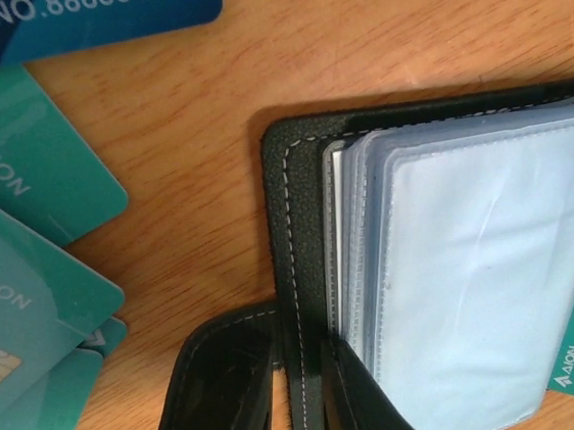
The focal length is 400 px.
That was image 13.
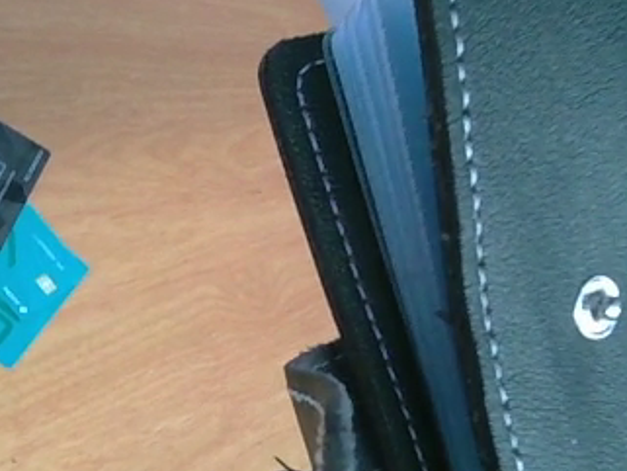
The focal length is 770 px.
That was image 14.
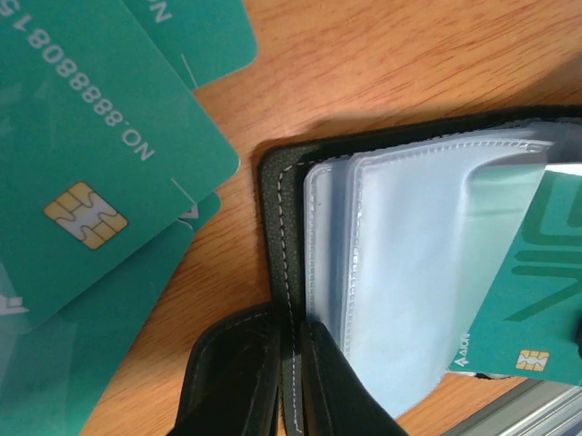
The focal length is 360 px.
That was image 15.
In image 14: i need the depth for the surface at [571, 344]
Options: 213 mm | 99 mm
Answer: 99 mm
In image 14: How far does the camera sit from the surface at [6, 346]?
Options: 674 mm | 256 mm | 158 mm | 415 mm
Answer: 415 mm
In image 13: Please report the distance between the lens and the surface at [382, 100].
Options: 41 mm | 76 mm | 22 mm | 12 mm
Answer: 76 mm
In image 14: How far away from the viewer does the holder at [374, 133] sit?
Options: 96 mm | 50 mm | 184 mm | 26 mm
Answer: 96 mm
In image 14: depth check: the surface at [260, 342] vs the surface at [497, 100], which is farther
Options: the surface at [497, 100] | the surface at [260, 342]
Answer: the surface at [260, 342]
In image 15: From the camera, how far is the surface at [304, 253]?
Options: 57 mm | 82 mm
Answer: 82 mm
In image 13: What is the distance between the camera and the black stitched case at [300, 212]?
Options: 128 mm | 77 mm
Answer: 77 mm
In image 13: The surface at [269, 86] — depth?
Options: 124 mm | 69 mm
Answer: 69 mm
